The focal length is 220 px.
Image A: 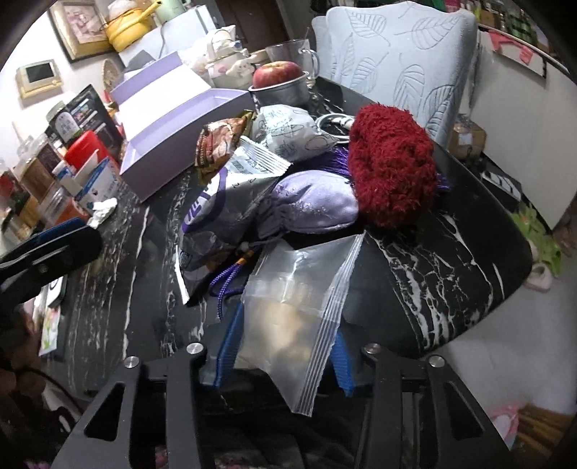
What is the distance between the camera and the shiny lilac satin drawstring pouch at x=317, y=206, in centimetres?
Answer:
14.0 cm
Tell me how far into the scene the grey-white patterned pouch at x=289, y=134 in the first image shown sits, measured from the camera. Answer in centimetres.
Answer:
18.0 cm
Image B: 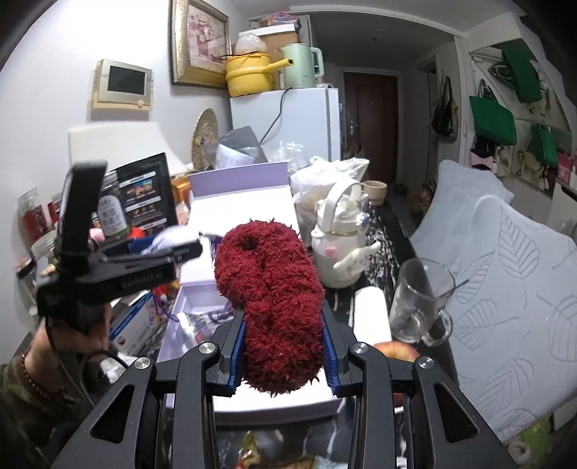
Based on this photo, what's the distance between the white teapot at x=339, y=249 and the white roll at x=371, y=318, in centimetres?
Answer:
12.0 cm
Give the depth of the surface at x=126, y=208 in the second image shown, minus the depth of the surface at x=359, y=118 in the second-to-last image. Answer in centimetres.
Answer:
22.7 cm
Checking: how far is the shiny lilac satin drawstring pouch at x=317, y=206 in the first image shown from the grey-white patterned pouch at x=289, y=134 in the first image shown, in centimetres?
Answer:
8.6 cm
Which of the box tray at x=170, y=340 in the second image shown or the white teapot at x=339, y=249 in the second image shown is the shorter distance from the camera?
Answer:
The box tray
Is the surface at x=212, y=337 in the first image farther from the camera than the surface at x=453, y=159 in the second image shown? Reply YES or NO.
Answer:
NO
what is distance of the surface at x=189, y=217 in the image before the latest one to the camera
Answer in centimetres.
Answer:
13.6 cm
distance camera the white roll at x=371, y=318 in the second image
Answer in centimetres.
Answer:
30.4 cm
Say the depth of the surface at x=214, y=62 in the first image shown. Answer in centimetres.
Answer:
35.7 cm
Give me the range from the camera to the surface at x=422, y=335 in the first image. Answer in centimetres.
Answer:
10.3 cm
